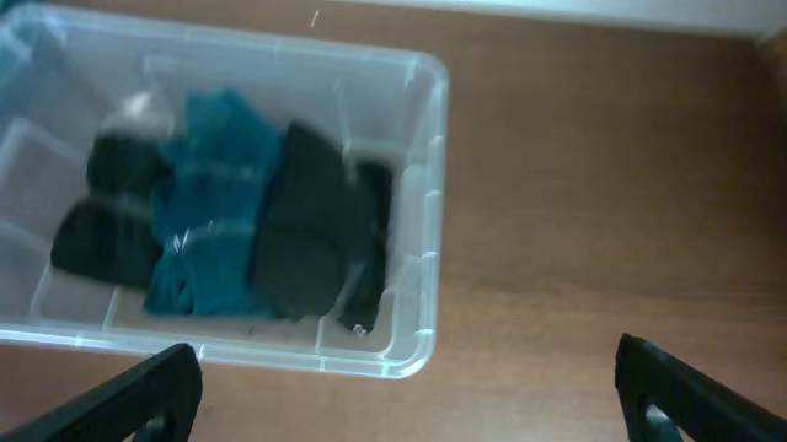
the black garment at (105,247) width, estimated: 6.4cm.
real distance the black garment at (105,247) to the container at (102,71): 18.4cm.
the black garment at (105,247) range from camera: 37.0cm.
